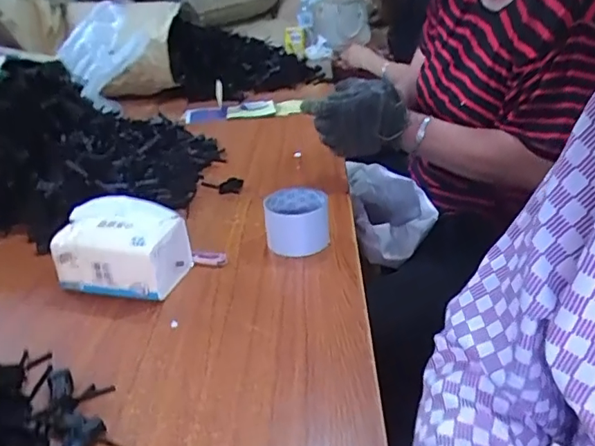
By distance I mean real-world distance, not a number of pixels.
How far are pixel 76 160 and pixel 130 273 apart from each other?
0.29m

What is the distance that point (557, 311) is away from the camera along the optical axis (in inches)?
10.52

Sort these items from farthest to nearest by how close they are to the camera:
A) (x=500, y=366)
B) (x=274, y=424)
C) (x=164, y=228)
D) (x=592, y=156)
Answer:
(x=164, y=228), (x=274, y=424), (x=500, y=366), (x=592, y=156)

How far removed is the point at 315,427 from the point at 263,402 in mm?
55

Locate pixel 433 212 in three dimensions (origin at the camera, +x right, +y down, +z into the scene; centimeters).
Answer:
(23.7, -1.9, 89.4)

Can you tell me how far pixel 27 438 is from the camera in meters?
0.41

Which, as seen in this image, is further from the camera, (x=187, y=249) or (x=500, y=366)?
(x=187, y=249)

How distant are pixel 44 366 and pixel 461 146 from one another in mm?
607

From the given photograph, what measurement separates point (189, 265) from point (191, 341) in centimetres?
13.8

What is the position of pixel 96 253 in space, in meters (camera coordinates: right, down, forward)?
(-0.225, 0.034, 0.573)

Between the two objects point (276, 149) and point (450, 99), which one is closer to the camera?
point (450, 99)

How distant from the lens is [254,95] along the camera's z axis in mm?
1340

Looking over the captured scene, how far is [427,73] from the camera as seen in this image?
915mm

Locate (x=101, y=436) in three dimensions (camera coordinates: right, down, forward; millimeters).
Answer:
(-157, 171, 411)

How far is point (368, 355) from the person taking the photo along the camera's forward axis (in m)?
0.49

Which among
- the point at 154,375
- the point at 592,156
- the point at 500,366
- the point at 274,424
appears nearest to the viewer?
the point at 592,156

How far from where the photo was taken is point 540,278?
27.8 cm

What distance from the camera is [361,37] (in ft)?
6.14

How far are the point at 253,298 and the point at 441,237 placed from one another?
0.39 meters

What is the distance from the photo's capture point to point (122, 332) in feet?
1.81

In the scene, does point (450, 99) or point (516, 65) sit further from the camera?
point (450, 99)

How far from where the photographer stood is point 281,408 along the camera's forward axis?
44.8 cm

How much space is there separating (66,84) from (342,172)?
1.718ft
